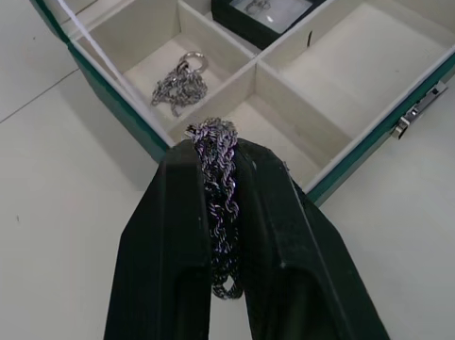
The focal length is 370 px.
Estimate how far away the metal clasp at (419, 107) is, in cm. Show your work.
Actual size ≈ 3.7 cm
Edge pixels: (393, 136), (442, 83)
Apparent size = √((442 − 393)² + (136 − 83)²) = 72 px
Distance = focal length × actual size / apparent size = 370 × 3.7 / 72 = 19.0 cm
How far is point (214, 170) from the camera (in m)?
0.09
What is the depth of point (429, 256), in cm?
19.8
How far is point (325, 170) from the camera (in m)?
0.17
